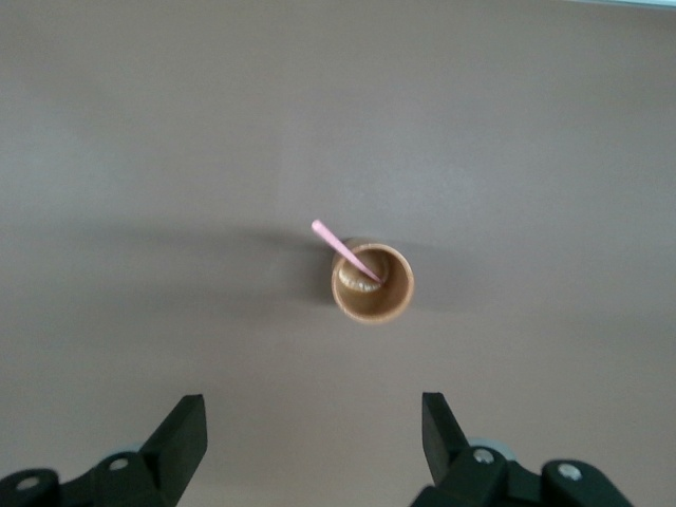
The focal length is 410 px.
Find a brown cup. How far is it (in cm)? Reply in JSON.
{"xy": [367, 301], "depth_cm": 48.4}
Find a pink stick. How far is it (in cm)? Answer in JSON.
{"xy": [320, 229], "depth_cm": 43.0}
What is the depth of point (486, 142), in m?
0.51
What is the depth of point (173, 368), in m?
0.54
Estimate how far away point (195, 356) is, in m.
0.54
